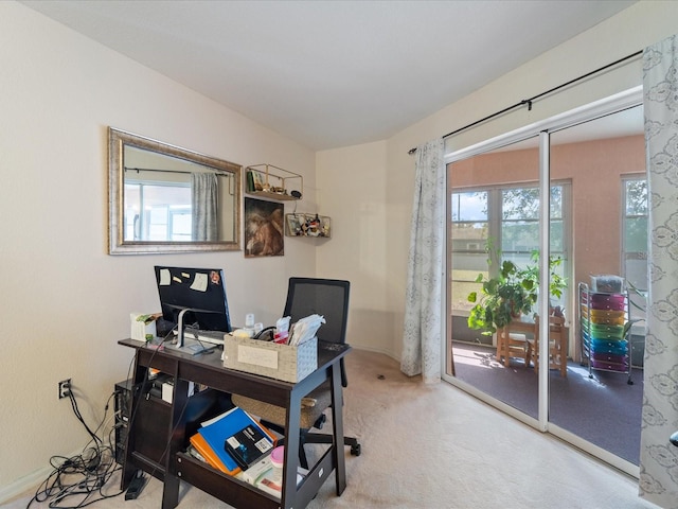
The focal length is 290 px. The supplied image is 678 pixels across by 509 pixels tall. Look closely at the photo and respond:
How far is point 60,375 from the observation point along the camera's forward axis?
1673 millimetres

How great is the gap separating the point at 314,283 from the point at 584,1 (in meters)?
2.15

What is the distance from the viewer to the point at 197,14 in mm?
1580

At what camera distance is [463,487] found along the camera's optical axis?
1572 mm

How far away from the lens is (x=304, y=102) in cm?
257

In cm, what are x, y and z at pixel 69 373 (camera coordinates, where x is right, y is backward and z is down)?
(-156, -170, 69)

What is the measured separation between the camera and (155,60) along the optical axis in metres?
1.98

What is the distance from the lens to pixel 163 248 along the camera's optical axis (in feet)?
6.99

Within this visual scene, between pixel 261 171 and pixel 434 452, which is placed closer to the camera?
pixel 434 452

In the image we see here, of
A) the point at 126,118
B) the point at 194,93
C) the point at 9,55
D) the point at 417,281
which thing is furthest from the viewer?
the point at 417,281

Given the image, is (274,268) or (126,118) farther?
(274,268)

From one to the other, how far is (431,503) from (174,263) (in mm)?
2208

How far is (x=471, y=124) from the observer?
7.91ft

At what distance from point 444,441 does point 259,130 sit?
310 cm

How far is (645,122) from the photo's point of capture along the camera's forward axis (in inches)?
56.2

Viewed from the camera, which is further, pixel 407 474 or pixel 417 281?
pixel 417 281

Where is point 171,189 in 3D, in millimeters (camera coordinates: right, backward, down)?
(-1248, -2189, -484)

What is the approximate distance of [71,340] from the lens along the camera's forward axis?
5.60 feet

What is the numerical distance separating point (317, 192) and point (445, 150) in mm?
1745

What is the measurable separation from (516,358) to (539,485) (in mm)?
985

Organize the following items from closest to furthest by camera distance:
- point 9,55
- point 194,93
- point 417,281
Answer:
point 9,55, point 194,93, point 417,281

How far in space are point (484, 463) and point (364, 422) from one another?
2.57 ft

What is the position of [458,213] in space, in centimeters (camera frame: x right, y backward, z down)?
(113, -279, -39)
